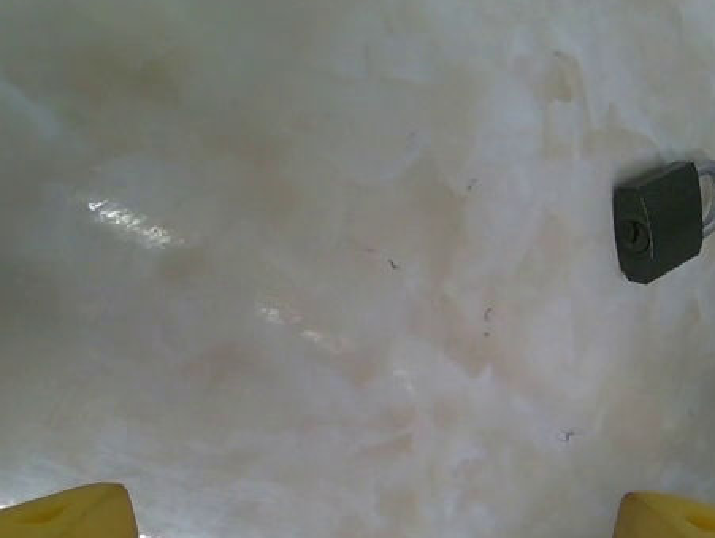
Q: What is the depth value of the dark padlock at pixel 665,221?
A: 18.9 centimeters.
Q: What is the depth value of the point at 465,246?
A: 16.8 centimeters.
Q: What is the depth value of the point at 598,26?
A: 18.0 centimeters.
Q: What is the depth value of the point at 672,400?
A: 22.9 centimeters.
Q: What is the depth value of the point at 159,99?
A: 12.5 centimeters.
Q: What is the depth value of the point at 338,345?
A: 15.3 centimeters.
